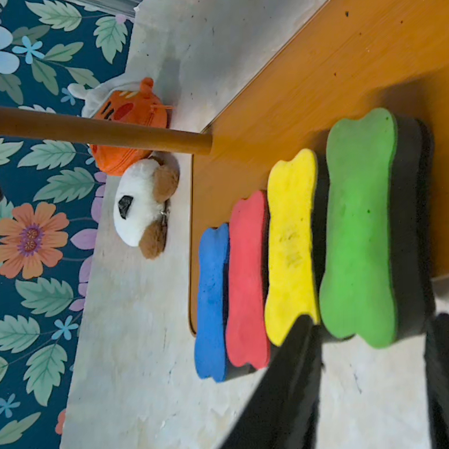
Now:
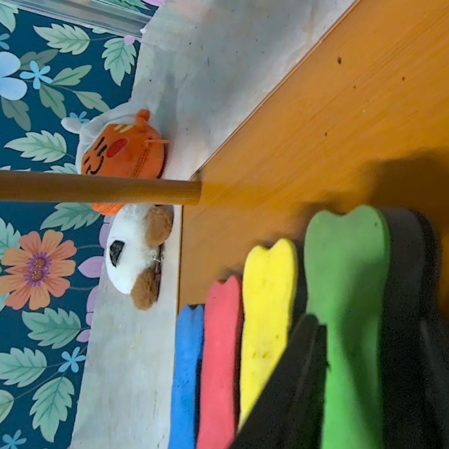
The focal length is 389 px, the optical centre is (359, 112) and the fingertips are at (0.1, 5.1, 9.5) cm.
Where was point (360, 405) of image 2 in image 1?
[372, 244]
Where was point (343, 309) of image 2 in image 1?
[361, 182]
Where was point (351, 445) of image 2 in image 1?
[366, 270]
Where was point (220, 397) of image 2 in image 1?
[248, 284]
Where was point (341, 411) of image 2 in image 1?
[358, 251]
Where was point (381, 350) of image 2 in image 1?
[389, 205]
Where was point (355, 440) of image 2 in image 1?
[369, 265]
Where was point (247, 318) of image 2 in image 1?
[273, 216]
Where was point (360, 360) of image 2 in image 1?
[374, 214]
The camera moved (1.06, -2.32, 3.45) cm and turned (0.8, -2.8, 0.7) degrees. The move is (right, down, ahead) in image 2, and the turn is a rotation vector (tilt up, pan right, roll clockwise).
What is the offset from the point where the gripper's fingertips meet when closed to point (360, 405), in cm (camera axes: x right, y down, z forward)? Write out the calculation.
Match in image 1: (372, 244)
Lens distortion: small
Corrected for the turn = (372, 244) rotated by (-0.8, 2.8, -0.7) degrees = (393, 250)
Disparity in y = 250 - 405 = -155 px
Pixels from centre = 250 - 112 = 138 px
Depth = (focal length · move down - pixels from centre · move ahead) / disparity = (389 · (-2.32) - 138 · 3.45) / (-155) = (-902.48 - 476.1) / (-155) = -1378.58 / (-155) = 8.9 cm
Right of the camera ≈ 0.0 cm
Down from the camera ≈ 6.3 cm
From the fingertips = (right, down, depth) - fingertips = (0.0, 6.3, 8.9) - (0.1, 5.1, 9.5) = (-0.1, 1.2, -0.6) cm
Between the fingers? yes
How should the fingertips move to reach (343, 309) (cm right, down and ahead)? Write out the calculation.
Match in image 1: (361, 182)
Lens distortion: small
Corrected for the turn = (361, 182) rotated by (-0.8, 2.8, -0.7) degrees = (381, 188)
Disparity in y = 188 - 309 = -121 px
Pixels from centre = 188 - 112 = 76 px
Depth = (focal length · move down - pixels from centre · move ahead) / disparity = (389 · (-2.32) - 76 · 3.45) / (-121) = (-902.48 - 262.2) / (-121) = -1164.68 / (-121) = 9.6 cm
Right of the camera ≈ -0.4 cm
Down from the camera ≈ 4.5 cm
From the fingertips = (right, down, depth) - fingertips = (-0.4, 4.5, 9.6) - (0.1, 5.1, 9.5) = (-0.5, -0.6, 0.1) cm
Between the fingers? yes
